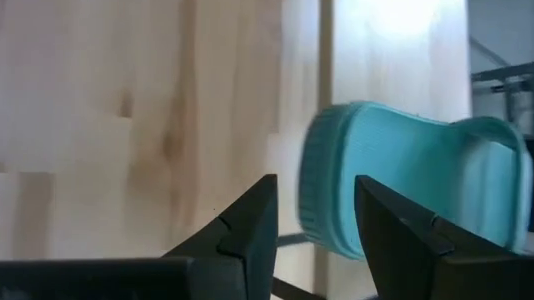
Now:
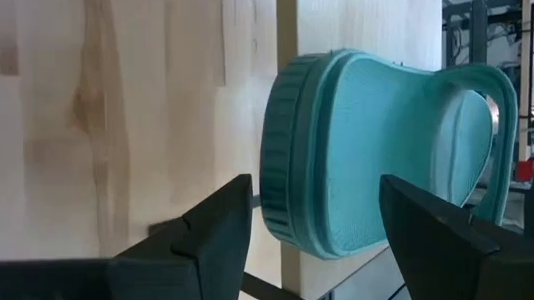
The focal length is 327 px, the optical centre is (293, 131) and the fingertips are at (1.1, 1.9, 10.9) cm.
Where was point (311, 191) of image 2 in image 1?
[330, 205]
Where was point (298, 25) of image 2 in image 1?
[332, 81]
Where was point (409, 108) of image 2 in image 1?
[427, 153]
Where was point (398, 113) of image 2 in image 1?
[416, 156]
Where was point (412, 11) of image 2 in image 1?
[436, 73]
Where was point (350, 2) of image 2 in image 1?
[377, 64]
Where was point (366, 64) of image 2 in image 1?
[379, 112]
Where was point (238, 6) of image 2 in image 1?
[292, 69]
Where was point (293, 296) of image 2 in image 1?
[321, 299]
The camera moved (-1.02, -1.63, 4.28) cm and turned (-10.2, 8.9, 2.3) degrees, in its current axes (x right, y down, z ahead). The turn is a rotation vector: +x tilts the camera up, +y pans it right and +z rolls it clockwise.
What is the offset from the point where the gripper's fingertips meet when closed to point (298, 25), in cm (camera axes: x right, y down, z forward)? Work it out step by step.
Match in image 1: (332, 81)
Lens distortion: small
Corrected for the turn = (332, 81) rotated by (10.2, -8.9, -2.3) degrees = (278, 19)
Disparity in x = 278 - 298 = -20 px
Pixels from centre = 278 - 293 = -15 px
Depth = (focal length * move right - pixels from centre * move ahead) / disparity = (327 * (-1.02) - (-15) * 4.28) / (-20) = (-333.54 - (-64.2)) / (-20) = -269.34 / (-20) = 13.5 cm
Right of the camera = (x - centre x) * depth / focal length = (298 - 293) * 13.5 / 327 = 0.2 cm
Down from the camera = (y - centre y) * depth / focal length = (25 - 131) * 13.5 / 327 = -4.4 cm
From the fingertips = (right, down, depth) - fingertips = (0.2, -4.4, 13.5) - (1.1, 1.9, 10.9) = (-0.9, -6.3, 2.6) cm
Between the fingers? no
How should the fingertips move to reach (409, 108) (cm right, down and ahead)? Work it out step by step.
Match in image 1: (427, 153)
Lens distortion: small
Corrected for the turn = (427, 153) rotated by (10.2, -8.9, -2.3) degrees = (371, 91)
Disparity in x = 371 - 409 = -38 px
Pixels from centre = 371 - 293 = 78 px
Depth = (focal length * move right - pixels from centre * move ahead) / disparity = (327 * (-1.02) - 78 * 4.28) / (-38) = (-333.54 - 333.84) / (-38) = -667.38 / (-38) = 17.6 cm
Right of the camera = (x - centre x) * depth / focal length = (409 - 293) * 17.6 / 327 = 6.2 cm
Down from the camera = (y - centre y) * depth / focal length = (108 - 131) * 17.6 / 327 = -1.2 cm
From the fingertips = (right, down, depth) - fingertips = (6.2, -1.2, 17.6) - (1.1, 1.9, 10.9) = (5.1, -3.1, 6.7) cm
Between the fingers? no
